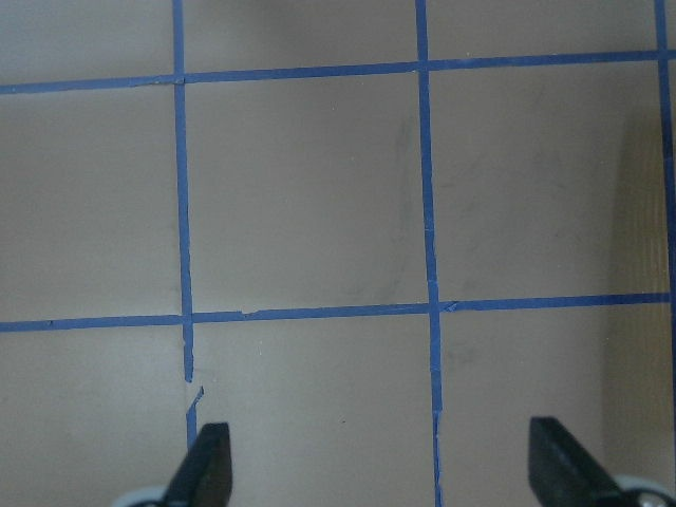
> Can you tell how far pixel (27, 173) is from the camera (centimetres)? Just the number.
49.2
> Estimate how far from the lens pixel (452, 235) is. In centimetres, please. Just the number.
48.2
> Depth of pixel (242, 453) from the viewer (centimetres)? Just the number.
48.3
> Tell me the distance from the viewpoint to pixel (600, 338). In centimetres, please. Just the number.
47.7
